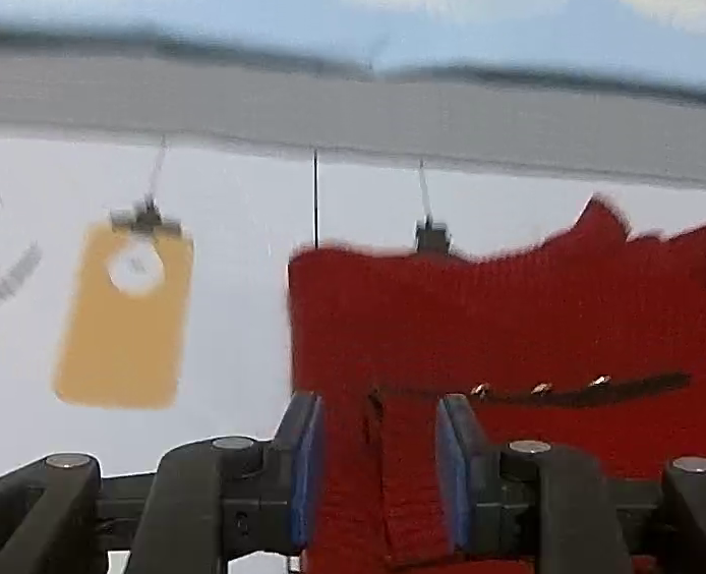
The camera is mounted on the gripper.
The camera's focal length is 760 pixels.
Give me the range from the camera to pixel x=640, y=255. About 44.0 centimetres
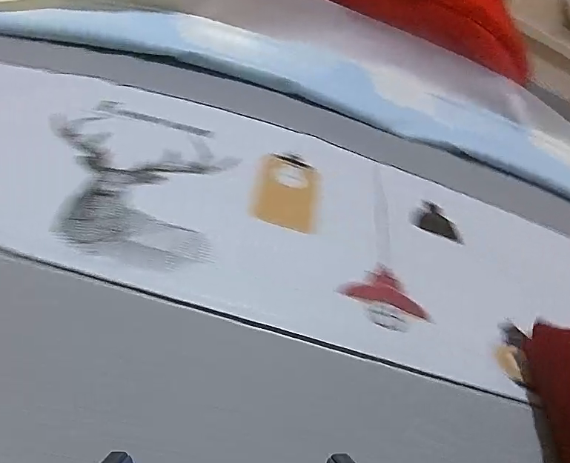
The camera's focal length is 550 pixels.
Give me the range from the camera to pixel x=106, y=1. About 76.2 centimetres
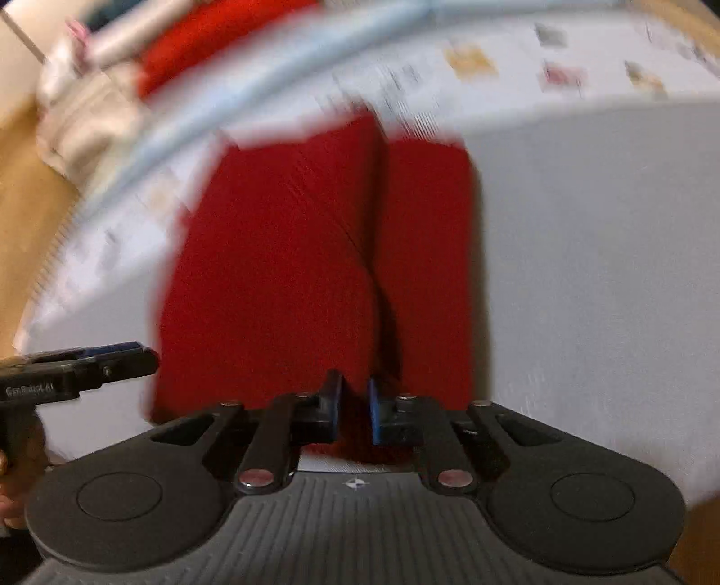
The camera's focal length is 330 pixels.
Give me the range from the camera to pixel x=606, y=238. About 20.4 centimetres
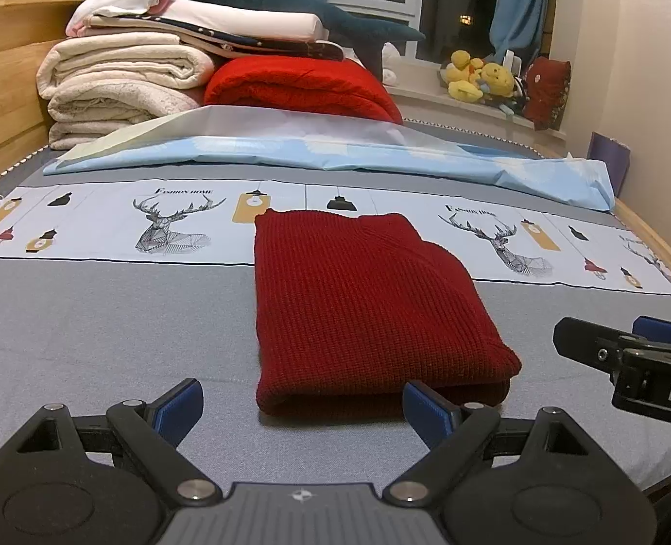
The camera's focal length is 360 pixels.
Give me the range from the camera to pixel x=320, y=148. About 95.0 centimetres
